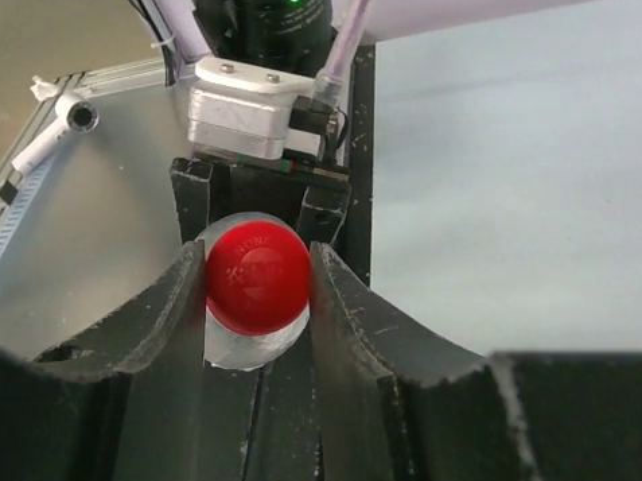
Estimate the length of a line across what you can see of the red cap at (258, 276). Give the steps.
Physical size ≈ 3.0 cm
Endpoints: (258, 221), (258, 334)
Apparent size = 334 - 221 = 113 px
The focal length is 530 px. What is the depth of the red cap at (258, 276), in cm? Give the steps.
Distance = focal length × physical size / apparent size = 530 × 3.0 / 113 = 14.1 cm
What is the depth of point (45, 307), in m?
0.623
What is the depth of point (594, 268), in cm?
43.9
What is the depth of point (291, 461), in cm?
41.5
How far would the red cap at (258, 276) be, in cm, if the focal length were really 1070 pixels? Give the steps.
Distance = focal length × physical size / apparent size = 1070 × 3.0 / 113 = 28.4 cm
